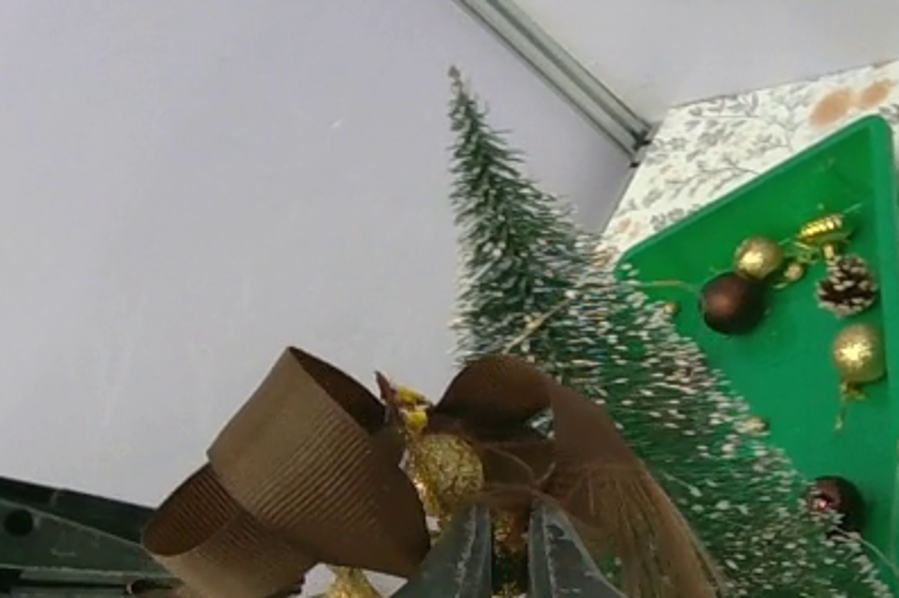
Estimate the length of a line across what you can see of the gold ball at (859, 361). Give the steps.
Physical size ≈ 3.7 cm
Edge pixels: (859, 325), (859, 383)
Size in the image = 383 - 325 = 58 px
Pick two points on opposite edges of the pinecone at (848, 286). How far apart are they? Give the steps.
Physical size ≈ 3.9 cm
Edge pixels: (848, 257), (848, 315)
Size in the image = 315 - 257 = 58 px
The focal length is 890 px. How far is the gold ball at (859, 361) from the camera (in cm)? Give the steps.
Depth = focal length · physical size / size in the image = 890 · 3.7 / 58 = 56.8 cm
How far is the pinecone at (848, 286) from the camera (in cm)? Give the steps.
Depth = focal length · physical size / size in the image = 890 · 3.9 / 58 = 59.8 cm
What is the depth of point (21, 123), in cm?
73.0
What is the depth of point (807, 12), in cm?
71.3
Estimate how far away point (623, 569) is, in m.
0.17
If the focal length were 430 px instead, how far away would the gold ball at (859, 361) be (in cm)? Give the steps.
Depth = focal length · physical size / size in the image = 430 · 3.7 / 58 = 27.4 cm
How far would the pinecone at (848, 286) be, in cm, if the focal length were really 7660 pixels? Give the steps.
Depth = focal length · physical size / size in the image = 7660 · 3.9 / 58 = 515.1 cm
